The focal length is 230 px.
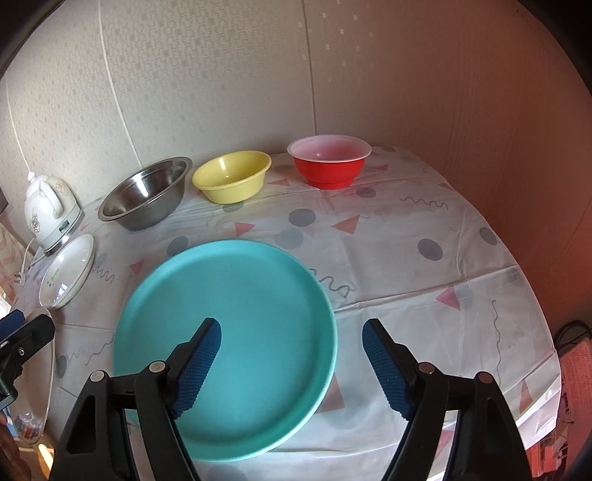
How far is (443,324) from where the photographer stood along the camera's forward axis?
0.510 feet

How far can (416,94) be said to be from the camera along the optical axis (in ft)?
1.176

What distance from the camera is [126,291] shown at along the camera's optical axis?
0.696 feet

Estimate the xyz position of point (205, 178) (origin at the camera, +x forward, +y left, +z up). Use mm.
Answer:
(310, 129, 120)

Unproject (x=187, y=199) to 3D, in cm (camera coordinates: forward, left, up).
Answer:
(32.7, 16.7, 9.3)

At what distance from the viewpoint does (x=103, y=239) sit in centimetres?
29.3

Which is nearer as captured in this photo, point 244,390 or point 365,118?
point 244,390

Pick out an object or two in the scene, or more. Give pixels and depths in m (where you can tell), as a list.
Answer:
- yellow bowl [233,180]
- white electric kettle [49,212]
- steel bowl [148,198]
- round table [425,281]: 0.187 m
- smaller floral white plate [69,275]
- red bowl [329,164]: 0.251 m

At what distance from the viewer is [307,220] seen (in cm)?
25.8

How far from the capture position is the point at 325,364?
144 mm

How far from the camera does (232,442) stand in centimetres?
11.3

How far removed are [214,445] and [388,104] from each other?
603 millimetres

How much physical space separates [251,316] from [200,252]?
0.097 metres

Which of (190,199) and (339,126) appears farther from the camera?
(339,126)

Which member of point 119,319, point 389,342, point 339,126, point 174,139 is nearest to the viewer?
point 389,342

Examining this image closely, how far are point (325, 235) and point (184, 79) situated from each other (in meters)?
0.397

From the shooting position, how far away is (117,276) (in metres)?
0.230

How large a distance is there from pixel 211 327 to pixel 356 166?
25.1 centimetres
